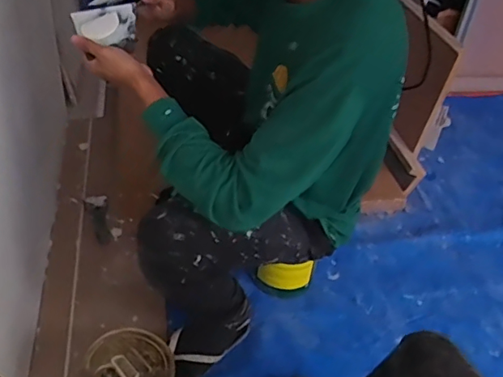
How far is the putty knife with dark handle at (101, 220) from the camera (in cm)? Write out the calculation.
Edge pixels: (90, 196), (108, 243)
Actual size ~ 14.6 cm
Size in pixels = sqrt((108 - 90)**2 + (243 - 196)**2) = 50 px
Focal length ~ 530 px
Distance = focal length * actual size / size in pixels = 530 * 14.6 / 50 = 154.8 cm
